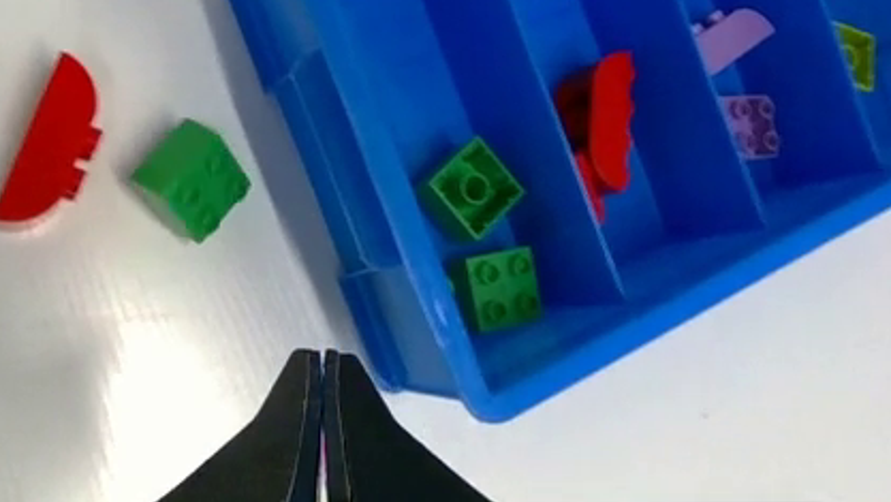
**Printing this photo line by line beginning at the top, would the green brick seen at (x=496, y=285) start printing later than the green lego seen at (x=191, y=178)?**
yes

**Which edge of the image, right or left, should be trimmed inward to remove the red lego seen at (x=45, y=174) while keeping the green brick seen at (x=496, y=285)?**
left

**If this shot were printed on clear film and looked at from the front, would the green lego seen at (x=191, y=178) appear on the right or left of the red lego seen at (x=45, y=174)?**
right

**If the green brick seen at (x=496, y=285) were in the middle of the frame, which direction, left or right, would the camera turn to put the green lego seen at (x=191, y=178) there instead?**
left

